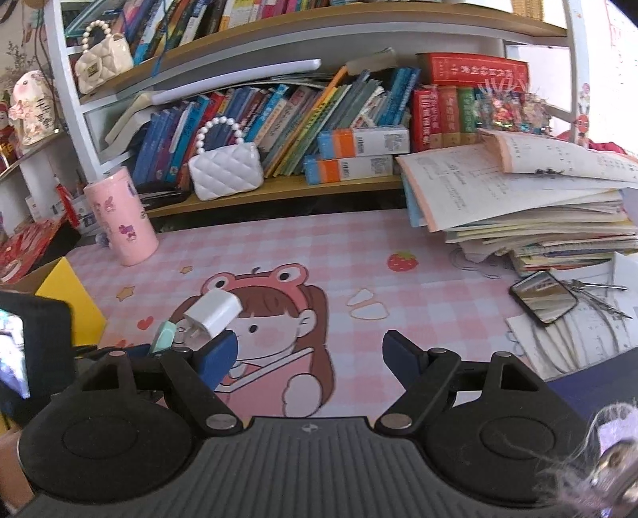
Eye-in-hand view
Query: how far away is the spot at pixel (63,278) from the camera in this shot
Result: 27.8 centimetres.
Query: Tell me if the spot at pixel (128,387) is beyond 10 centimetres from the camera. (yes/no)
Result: No.
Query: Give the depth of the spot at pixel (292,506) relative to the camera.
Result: 3.5 centimetres.
